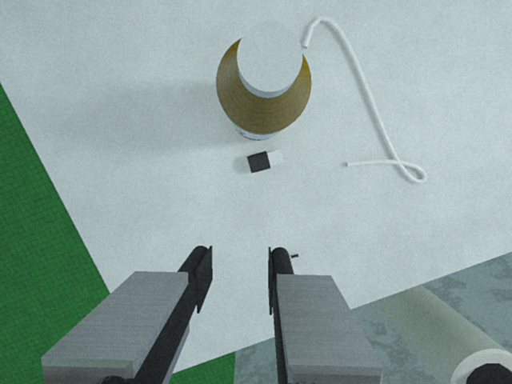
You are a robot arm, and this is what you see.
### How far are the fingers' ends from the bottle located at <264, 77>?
About 9.0 cm

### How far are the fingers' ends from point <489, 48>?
About 33.6 cm

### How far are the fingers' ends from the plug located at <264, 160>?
About 14.6 cm

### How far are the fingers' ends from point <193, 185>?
About 16.3 cm

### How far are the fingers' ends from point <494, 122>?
About 32.2 cm

